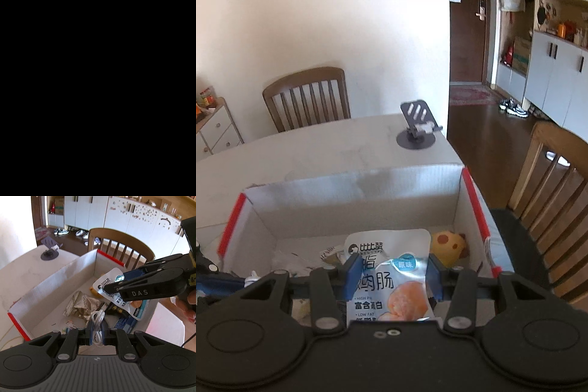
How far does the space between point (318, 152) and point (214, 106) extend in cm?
102.3

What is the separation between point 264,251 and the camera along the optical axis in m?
0.274

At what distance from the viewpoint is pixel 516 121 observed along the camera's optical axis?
6.404 ft

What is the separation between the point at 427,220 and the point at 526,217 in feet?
1.740

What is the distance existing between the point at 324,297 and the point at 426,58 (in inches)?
48.29

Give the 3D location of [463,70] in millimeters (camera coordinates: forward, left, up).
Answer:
(2489, -918, 1633)

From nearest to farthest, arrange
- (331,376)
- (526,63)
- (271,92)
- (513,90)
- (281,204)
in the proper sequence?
(331,376) < (281,204) < (271,92) < (526,63) < (513,90)

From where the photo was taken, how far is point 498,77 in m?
2.332

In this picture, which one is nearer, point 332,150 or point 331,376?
point 331,376

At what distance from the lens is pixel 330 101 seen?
42.65 inches

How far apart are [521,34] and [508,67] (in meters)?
0.461

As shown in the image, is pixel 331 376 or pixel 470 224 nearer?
pixel 331 376

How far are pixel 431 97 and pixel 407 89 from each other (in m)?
0.155

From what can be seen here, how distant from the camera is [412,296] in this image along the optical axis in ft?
0.427

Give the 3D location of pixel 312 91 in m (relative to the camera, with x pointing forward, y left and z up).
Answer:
(1.047, 0.416, 0.555)

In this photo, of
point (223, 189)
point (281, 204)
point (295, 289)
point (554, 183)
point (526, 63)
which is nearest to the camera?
point (295, 289)

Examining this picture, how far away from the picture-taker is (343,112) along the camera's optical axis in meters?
1.102

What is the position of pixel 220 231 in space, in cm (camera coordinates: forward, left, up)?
(34.1, 33.5, -6.4)

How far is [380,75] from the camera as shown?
1.059 metres

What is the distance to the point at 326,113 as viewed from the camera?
1.136m

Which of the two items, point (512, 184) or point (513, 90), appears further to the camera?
point (513, 90)

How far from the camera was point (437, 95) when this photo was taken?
118.0 centimetres

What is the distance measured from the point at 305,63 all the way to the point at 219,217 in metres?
0.923
